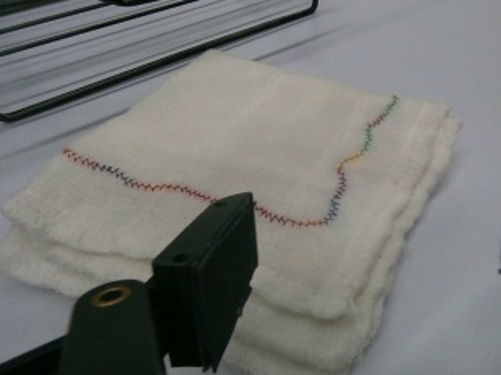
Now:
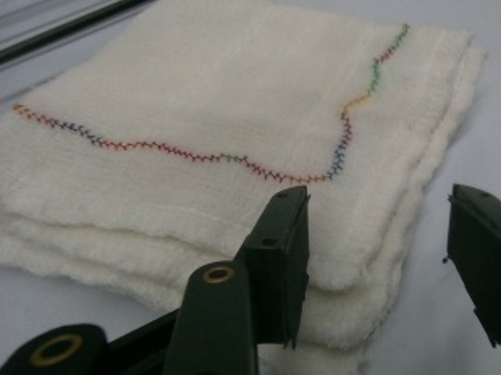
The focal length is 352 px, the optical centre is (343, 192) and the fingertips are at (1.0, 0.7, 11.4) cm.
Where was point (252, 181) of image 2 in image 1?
[260, 223]
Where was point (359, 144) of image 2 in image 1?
[352, 195]
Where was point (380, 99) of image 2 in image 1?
[371, 157]
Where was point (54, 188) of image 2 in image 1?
[90, 220]
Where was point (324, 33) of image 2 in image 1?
[326, 99]
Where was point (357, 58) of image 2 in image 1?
[354, 123]
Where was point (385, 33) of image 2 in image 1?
[378, 102]
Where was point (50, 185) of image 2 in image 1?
[87, 218]
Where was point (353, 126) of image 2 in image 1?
[347, 180]
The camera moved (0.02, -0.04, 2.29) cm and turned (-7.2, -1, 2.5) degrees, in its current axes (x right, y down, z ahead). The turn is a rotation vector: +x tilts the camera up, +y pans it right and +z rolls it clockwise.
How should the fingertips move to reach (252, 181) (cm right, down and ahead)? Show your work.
Same point in image 1: (260, 223)
Lens distortion: small
Corrected for the turn = (260, 223) rotated by (7.2, 1, -2.5) degrees = (267, 182)
Parallax in x = 267 − 252 = 15 px
Pixels from centre = 267 − 343 = -76 px
Depth = (focal length × move right − pixels from centre × move ahead) / parallax = (352 × 0.02 − (-76) × 2.29) / 15 = (7.04 − (-174.04)) / 15 = 181.08 / 15 = 12.1 cm
Right of the camera = (x − centre x) × depth / focal length = (252 − 343) × 12.1 / 352 = -3.1 cm
Down from the camera = (y − centre y) × depth / focal length = (181 − 192) × 12.1 / 352 = -0.4 cm
From the fingertips = (right, down, depth) − fingertips = (-3.1, -0.4, 12.1) − (1.0, 0.7, 11.4) = (-4.1, -1.1, 0.7) cm
If I closed now, would that point be between the fingertips? maybe
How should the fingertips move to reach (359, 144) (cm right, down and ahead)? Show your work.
Same point in image 1: (352, 195)
Lens distortion: small
Corrected for the turn = (352, 195) rotated by (7.2, 1, -2.5) degrees = (357, 150)
Parallax in y = 150 − 144 = 6 px, too small to triangulate
Depth ≈ 13.3 cm
Right of the camera = (x − centre x) × depth / focal length = (359 − 343) × 13.3 / 352 = 0.6 cm
Down from the camera = (y − centre y) × depth / focal length = (144 − 192) × 13.3 / 352 = -1.8 cm
From the fingertips = (right, down, depth) − fingertips = (0.6, -1.8, 13.3) − (1.0, 0.7, 11.4) = (-0.4, -2.5, 1.9) cm
If I closed now, would that point be between the fingertips? no
